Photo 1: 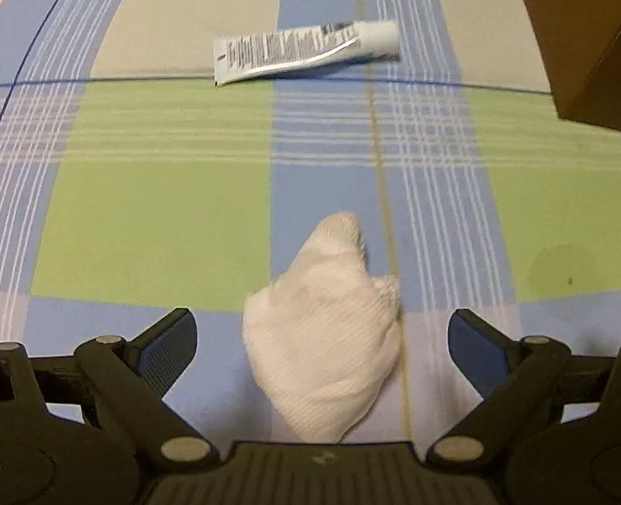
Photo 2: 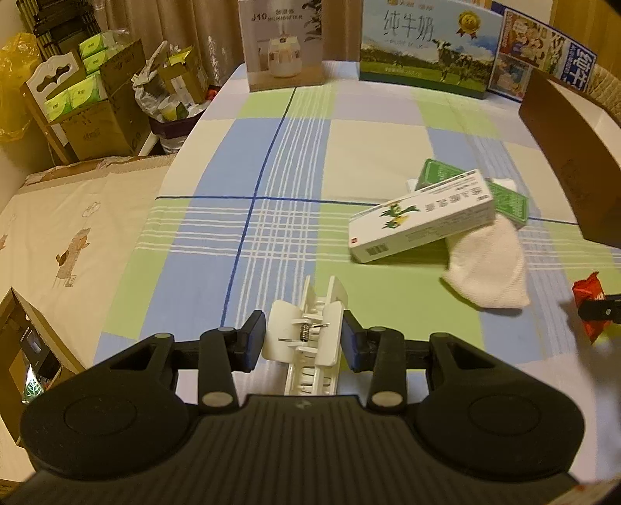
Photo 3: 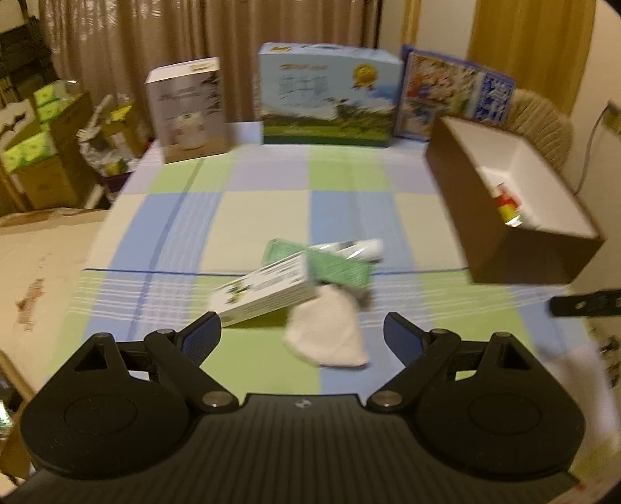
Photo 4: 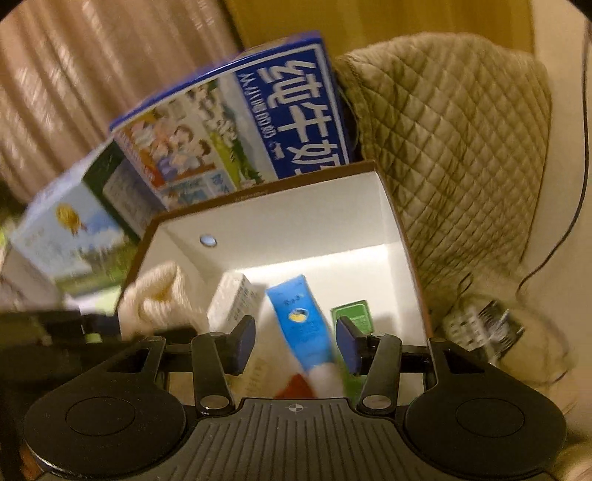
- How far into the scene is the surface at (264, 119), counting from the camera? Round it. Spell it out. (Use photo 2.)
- Forty centimetres.
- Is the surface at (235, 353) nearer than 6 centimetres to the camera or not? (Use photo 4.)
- No.
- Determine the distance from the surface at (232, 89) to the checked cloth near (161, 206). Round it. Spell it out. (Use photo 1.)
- Ten centimetres.
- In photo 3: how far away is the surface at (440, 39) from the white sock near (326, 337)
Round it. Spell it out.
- Eighty-seven centimetres.
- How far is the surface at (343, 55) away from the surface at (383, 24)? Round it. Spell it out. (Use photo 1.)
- Four centimetres.
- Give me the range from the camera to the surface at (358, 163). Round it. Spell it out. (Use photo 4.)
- Twenty-three centimetres.
